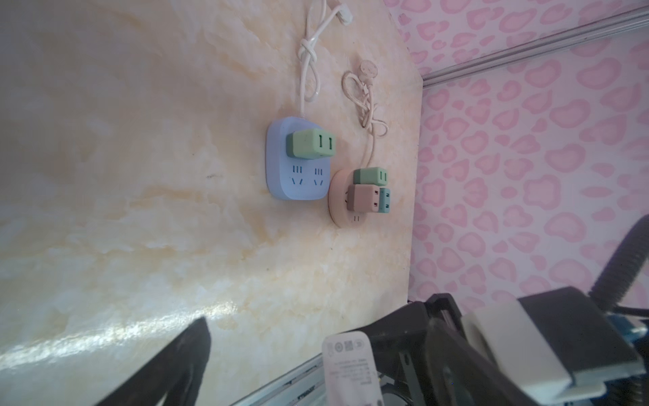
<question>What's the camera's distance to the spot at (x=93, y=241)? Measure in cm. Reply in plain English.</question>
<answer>The camera is 17.0 centimeters from the spot at (x=93, y=241).</answer>
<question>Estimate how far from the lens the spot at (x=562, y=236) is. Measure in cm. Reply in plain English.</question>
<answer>The depth is 57.7 centimeters.</answer>
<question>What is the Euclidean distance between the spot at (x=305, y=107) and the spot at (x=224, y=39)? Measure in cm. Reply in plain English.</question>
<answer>About 13.1 centimeters, straight-line.</answer>
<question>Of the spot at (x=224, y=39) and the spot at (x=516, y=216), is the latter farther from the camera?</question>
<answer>yes</answer>
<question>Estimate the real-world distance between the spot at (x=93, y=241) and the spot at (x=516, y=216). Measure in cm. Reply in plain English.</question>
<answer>Roughly 86.9 centimeters.</answer>
